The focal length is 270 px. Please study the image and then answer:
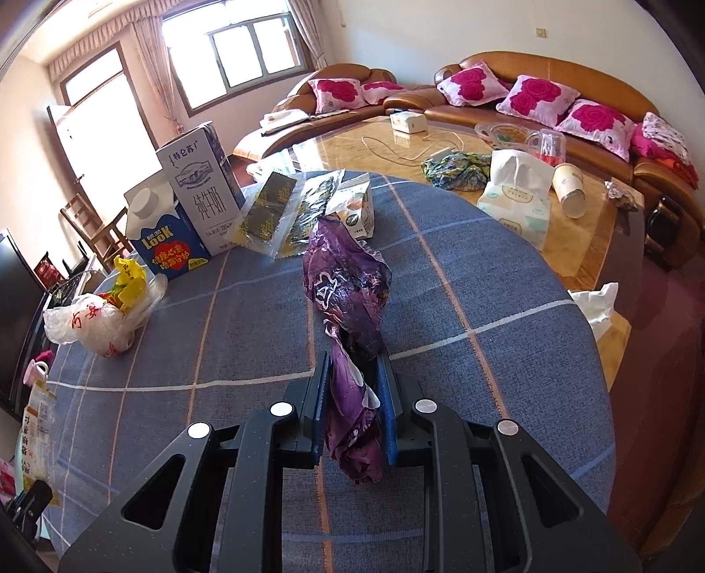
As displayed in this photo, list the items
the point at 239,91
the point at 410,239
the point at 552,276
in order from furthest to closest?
the point at 239,91 → the point at 410,239 → the point at 552,276

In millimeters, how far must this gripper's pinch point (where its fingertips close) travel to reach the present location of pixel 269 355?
63

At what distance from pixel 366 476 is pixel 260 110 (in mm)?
3866

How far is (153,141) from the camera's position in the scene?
227.7 cm

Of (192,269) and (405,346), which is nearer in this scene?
(405,346)

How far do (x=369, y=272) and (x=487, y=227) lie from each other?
0.379 ft

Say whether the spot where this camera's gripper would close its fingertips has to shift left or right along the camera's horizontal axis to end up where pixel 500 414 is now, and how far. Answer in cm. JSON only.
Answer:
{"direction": "right", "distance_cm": 6.9}

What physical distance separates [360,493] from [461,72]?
2392 millimetres

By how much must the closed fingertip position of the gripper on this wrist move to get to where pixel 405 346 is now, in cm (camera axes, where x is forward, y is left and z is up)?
(1.7, -3.0, 0.5)

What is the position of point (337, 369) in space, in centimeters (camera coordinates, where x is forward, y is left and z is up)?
(10.5, 0.4, -3.2)

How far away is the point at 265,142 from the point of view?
5.810 feet

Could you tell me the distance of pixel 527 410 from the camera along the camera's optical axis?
9.7cm

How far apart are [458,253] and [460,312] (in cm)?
5.0

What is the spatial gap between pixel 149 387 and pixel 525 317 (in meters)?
0.27

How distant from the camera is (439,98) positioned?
1592mm

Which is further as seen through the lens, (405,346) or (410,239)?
(410,239)

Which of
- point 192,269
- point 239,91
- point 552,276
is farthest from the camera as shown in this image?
point 239,91

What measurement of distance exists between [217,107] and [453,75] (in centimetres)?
271.7

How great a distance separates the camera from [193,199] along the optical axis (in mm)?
221

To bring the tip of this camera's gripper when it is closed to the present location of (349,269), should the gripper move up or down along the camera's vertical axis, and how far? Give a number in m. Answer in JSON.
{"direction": "up", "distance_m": 0.046}

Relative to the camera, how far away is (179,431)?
135 millimetres

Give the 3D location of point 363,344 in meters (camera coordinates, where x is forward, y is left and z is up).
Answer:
(0.117, -0.006, -0.024)

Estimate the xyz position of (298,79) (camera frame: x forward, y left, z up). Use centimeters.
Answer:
(289.9, 68.4, 289.8)

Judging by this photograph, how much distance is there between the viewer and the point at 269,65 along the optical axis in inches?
103.07

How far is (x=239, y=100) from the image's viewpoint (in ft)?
8.71

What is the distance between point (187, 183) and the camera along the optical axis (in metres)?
0.21
